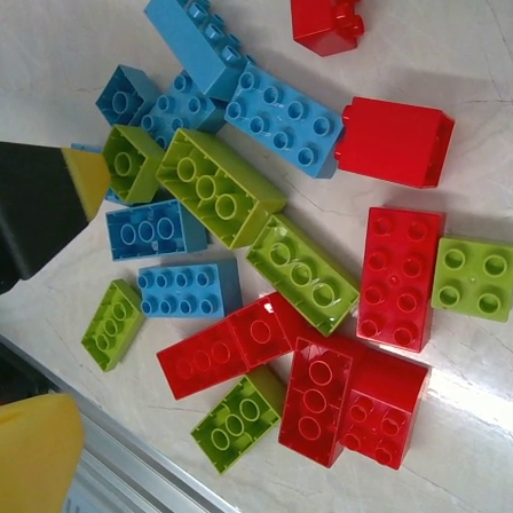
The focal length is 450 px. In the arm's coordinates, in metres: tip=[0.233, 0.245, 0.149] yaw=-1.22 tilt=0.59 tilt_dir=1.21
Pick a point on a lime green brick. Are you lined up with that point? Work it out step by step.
Lime green brick: pixel (475, 269)
Where the gripper would land: (424, 302)
Gap right in the picture ≈ 0.021 m
Gap up in the picture ≈ 0.016 m
Picture right, in the arm's axes = (cos(yaw), sin(yaw)) = (cos(-1.22), sin(-1.22)) = (0.344, -0.939)
Picture up, in the arm's axes = (-sin(yaw), cos(yaw)) = (0.939, 0.344)
Move = gap right × picture right + gap up × picture up = 0.021 × (0.344, -0.939) + 0.016 × (0.939, 0.344) = (0.022, -0.014) m
Target = tip + move = (0.233, 0.245) + (0.022, -0.014) = (0.255, 0.231) m
Length of the move = √(0.022² + (-0.014)²) = 0.026 m
Lined up (within 0.02 m)? 0.026 ≥ 0.02, so no
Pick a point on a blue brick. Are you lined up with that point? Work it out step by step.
Blue brick: pixel (269, 111)
Where the gripper would land: (424, 302)
Gap right in the picture ≈ -0.077 m
Gap up in the picture ≈ 0.091 m
Picture right, in the arm's axes = (cos(yaw), sin(yaw)) = (cos(-1.22), sin(-1.22)) = (0.344, -0.939)
Picture up, in the arm's axes = (-sin(yaw), cos(yaw)) = (0.939, 0.344)
Move = gap right × picture right + gap up × picture up = -0.077 × (0.344, -0.939) + 0.091 × (0.939, 0.344) = (0.059, 0.104) m
Target = tip + move = (0.233, 0.245) + (0.059, 0.104) = (0.292, 0.349) m
Length of the move = √(0.059² + 0.104²) = 0.120 m
Lined up (within 0.02 m)? 0.120 ≥ 0.02, so no
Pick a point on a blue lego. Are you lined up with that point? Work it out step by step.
Blue lego: pixel (162, 227)
Where the gripper would land: (424, 302)
Gap right in the picture ≈ -0.154 m
Gap up in the picture ≈ 0.032 m
Picture right, in the arm's axes = (cos(yaw), sin(yaw)) = (cos(-1.22), sin(-1.22)) = (0.344, -0.939)
Picture up, in the arm's axes = (-sin(yaw), cos(yaw)) = (0.939, 0.344)
Move = gap right × picture right + gap up × picture up = -0.154 × (0.344, -0.939) + 0.032 × (0.939, 0.344) = (-0.023, 0.156) m
Target = tip + move = (0.233, 0.245) + (-0.023, 0.156) = (0.210, 0.401) m
Length of the move = √((-0.023)² + 0.156²) = 0.158 m
Lined up (within 0.02 m)? 0.158 ≥ 0.02, so no
